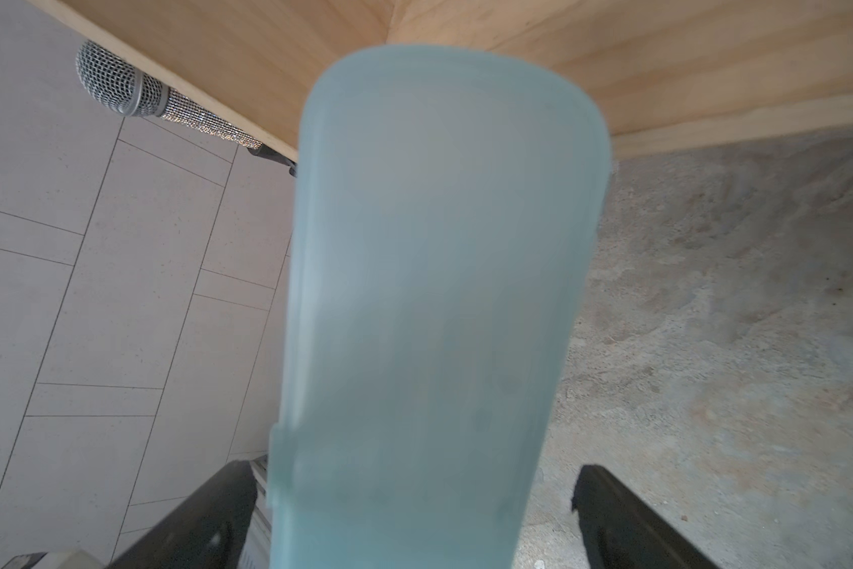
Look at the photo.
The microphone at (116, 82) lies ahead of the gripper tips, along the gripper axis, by 21.8 centimeters.
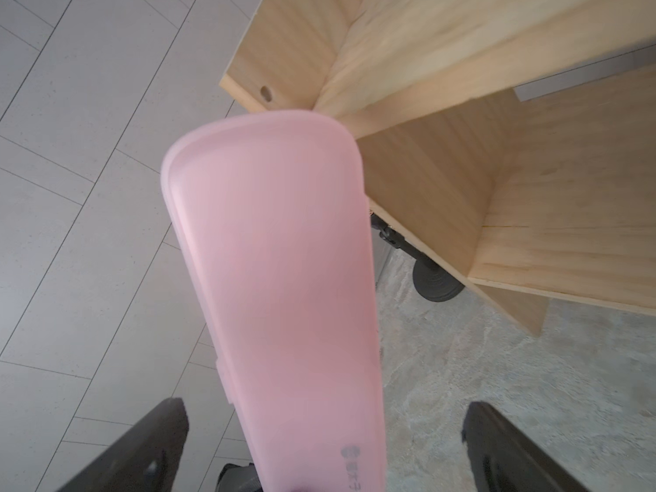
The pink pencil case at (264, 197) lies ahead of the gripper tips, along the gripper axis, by 4.8 centimeters.
